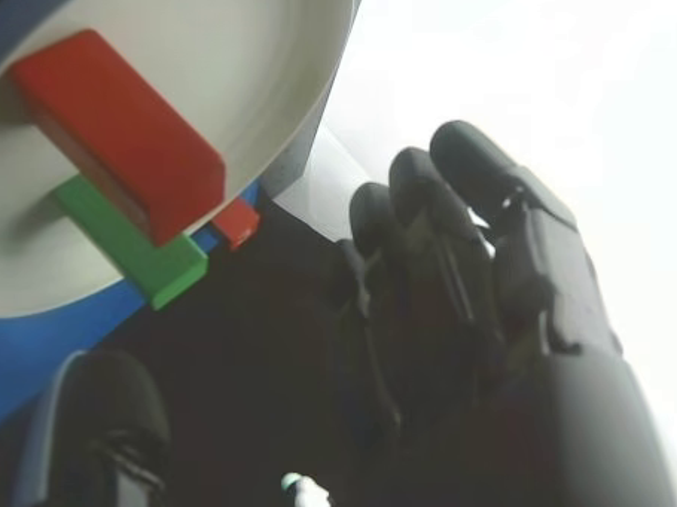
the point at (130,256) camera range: 0.220 metres
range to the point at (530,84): 0.304 metres
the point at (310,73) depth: 0.272 metres
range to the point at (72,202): 0.222 metres
